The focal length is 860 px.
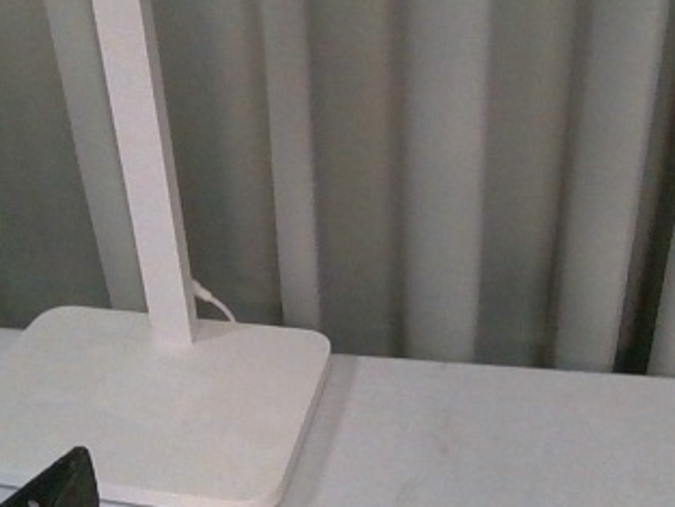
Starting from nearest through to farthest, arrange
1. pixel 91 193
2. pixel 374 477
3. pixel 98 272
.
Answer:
pixel 374 477 → pixel 91 193 → pixel 98 272

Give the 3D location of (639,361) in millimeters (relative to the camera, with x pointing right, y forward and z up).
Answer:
(218, 612, -78)

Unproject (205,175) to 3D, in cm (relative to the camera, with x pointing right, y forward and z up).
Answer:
(-9.3, 61.4, 5.5)

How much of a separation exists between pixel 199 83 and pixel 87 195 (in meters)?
0.123

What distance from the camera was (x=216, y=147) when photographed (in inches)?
23.70

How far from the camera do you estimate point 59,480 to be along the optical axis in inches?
3.55

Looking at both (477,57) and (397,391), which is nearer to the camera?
(477,57)

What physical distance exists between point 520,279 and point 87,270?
33.4cm

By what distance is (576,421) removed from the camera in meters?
0.531

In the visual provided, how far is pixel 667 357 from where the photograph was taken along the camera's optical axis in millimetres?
579

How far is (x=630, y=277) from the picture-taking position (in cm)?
58.5

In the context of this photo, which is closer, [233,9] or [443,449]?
[443,449]

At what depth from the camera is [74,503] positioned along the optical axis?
0.092m

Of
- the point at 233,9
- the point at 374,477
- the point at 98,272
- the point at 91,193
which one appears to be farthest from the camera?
the point at 98,272

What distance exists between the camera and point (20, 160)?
25.27 inches

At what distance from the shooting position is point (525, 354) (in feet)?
2.099

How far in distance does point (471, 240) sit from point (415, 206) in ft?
0.144

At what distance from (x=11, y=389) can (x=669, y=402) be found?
419 millimetres

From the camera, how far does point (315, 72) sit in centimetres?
56.1

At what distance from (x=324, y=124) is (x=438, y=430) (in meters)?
0.214

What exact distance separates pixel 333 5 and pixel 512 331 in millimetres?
266

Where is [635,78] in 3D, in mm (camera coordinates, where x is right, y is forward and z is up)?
(174, 498, 102)

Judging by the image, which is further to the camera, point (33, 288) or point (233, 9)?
point (33, 288)
